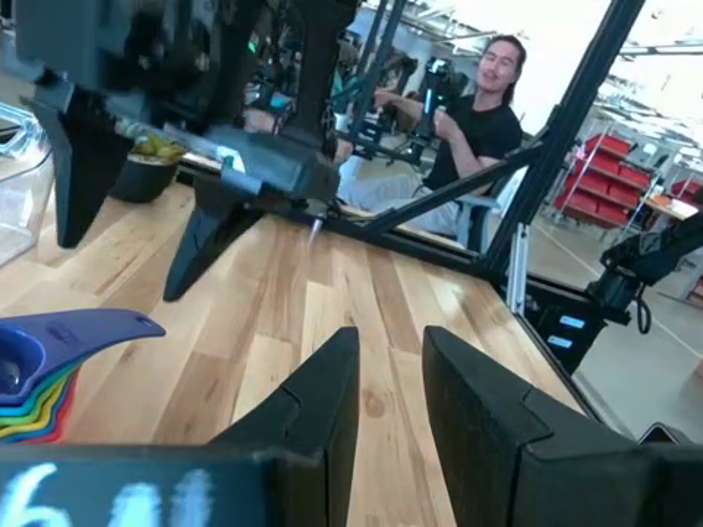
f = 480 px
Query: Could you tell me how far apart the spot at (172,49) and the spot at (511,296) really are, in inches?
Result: about 25.1 inches
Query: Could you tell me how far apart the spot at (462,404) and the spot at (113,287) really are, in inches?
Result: about 16.0 inches
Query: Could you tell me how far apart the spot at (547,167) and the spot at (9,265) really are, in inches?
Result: about 26.9 inches
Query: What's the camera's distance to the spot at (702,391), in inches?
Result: about 122.0 inches
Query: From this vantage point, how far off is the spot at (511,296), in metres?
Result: about 0.726 metres
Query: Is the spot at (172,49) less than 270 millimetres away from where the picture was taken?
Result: yep
